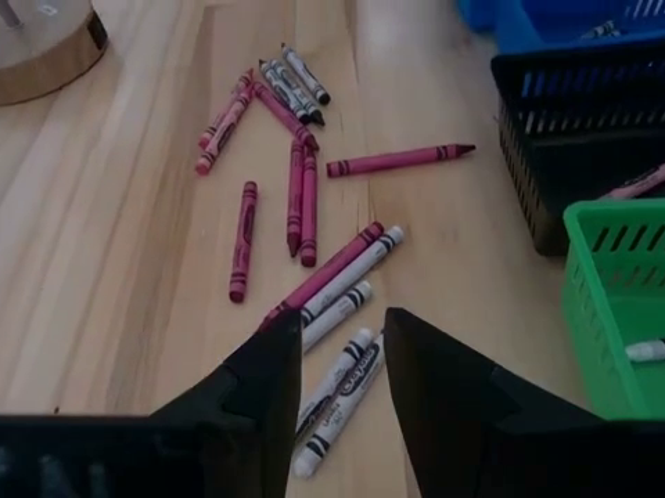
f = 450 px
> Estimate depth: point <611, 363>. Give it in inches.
6.0in
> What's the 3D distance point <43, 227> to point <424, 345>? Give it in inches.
11.3in
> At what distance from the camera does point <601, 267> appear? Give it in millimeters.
204mm
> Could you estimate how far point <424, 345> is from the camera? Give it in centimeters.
8.5cm
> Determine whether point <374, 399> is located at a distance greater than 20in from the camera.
no
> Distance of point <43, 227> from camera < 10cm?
no
